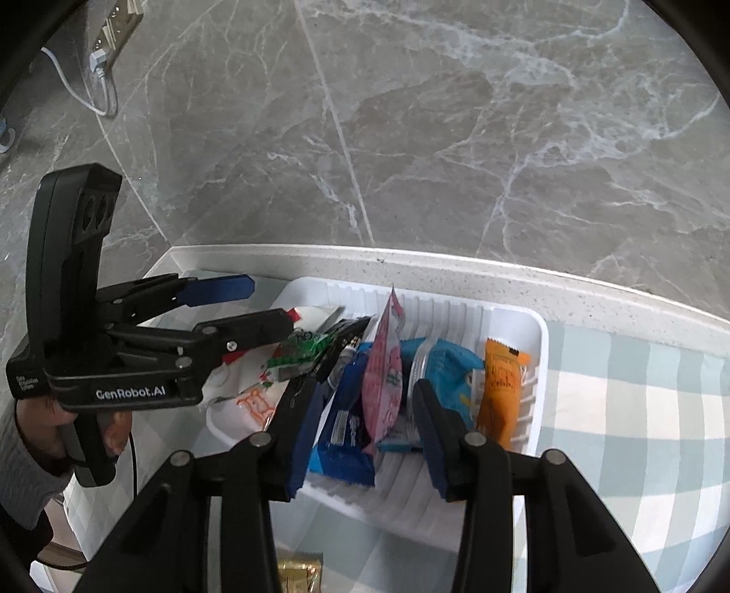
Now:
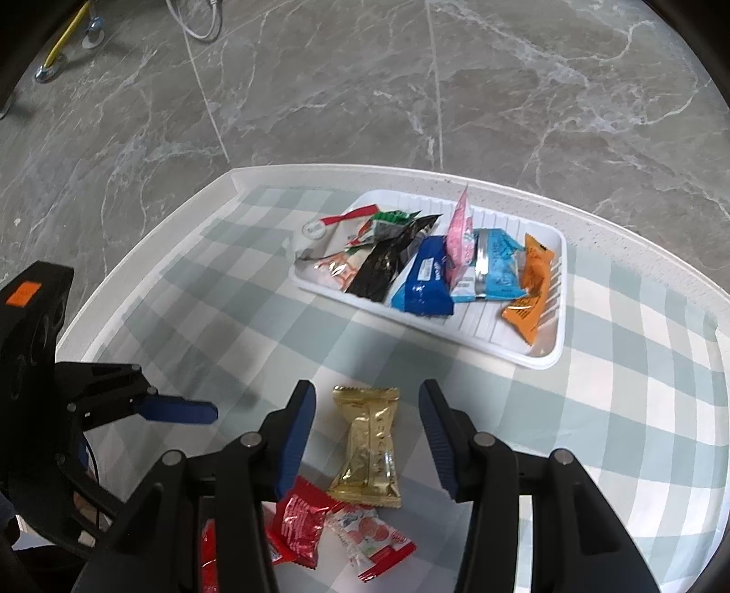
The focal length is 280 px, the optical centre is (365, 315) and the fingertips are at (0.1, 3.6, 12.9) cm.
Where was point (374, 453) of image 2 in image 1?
out of view
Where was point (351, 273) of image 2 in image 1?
[268, 412]
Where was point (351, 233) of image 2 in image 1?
[262, 363]
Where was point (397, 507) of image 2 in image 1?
out of view
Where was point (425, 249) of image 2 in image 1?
[344, 388]
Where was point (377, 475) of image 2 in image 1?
out of view
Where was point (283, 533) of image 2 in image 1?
out of view
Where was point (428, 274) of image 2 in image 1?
[341, 436]
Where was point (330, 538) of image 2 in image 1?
out of view
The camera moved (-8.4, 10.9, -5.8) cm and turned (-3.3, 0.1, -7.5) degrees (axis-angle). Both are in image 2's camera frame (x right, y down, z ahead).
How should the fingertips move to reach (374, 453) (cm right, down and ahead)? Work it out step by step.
Match in image 1: out of view, so can't triangulate
Estimated depth ≈ 17.4 cm
Right of the camera ≈ 0.6 cm
Down from the camera ≈ 9.4 cm
From the fingertips = (right, down, depth) - fingertips = (0.6, 9.4, 17.4) - (0.1, 3.6, 12.9) = (0.5, 5.8, 4.5) cm
Between the fingers? no
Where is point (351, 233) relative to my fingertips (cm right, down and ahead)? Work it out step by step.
Match in image 1: (262, 363)
Lens distortion: small
Without the rotation = (262, 363) rotated by (3.3, -0.1, 7.5) degrees = (258, 333)
Shift in y = 333 - 233 = 100 px
Pixels from centre = 333 - 315 = 18 px
Depth = (focal length · move down - pixels from centre · move ahead) / shift = (280 · 10.9 - 18 · (-5.8)) / 100 = (3052 - (-104.4)) / 100 = 3156.4 / 100 = 31.6 cm
Right of the camera ≈ -1.7 cm
Down from the camera ≈ -9.5 cm
From the fingertips = (right, down, depth) - fingertips = (-1.7, -9.5, 31.6) - (0.1, 3.6, 12.9) = (-1.8, -13.1, 18.7) cm
Between the fingers? no
